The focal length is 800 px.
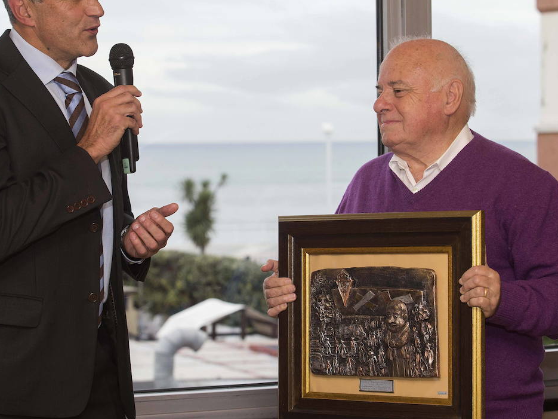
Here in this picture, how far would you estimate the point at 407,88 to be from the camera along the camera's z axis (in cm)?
203

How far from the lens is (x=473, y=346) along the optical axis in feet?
5.85

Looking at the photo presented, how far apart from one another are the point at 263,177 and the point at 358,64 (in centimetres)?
976

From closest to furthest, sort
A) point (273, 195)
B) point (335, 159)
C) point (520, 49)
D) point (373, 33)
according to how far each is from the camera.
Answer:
point (373, 33)
point (520, 49)
point (335, 159)
point (273, 195)

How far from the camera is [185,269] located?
1015 centimetres

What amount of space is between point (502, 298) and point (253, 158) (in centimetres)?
876

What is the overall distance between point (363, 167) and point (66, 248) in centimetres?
89

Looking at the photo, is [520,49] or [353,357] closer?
[353,357]

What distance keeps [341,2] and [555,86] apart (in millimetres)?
1137

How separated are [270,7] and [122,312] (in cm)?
430

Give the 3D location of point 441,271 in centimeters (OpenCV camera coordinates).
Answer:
(37, 14, 185)

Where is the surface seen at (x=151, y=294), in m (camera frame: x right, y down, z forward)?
(-1.47, 0.97, 9.21)

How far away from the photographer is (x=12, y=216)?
168cm

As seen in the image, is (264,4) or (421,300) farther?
(264,4)

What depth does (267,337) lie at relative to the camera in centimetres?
727

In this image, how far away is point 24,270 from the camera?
5.87ft

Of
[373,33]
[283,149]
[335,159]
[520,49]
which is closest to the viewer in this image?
[373,33]

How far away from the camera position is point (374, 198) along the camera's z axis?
215cm

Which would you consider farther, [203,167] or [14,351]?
[203,167]

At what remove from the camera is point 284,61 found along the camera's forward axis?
7.32 metres

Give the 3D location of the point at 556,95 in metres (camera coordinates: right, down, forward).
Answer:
(1.20, -0.49, 3.49)

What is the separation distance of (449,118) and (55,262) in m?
1.03

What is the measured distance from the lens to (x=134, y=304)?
919cm
